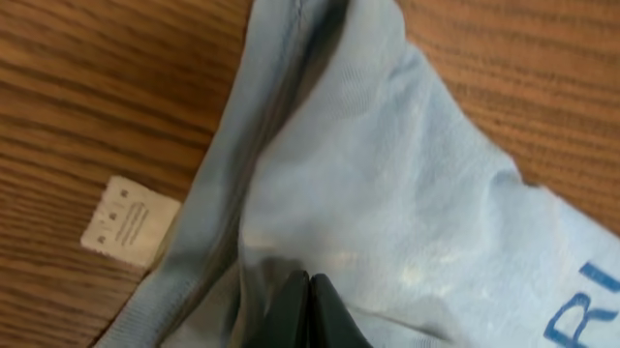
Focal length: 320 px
Is the small tag found to the left or right of the cloth at (358, 188) in this wrist-cam image?
[A] left
[B] right
[A] left
The gripper should line up with the cloth at (358, 188). Does that mean moving down or up in the image?
[A] up
[B] down
[A] up
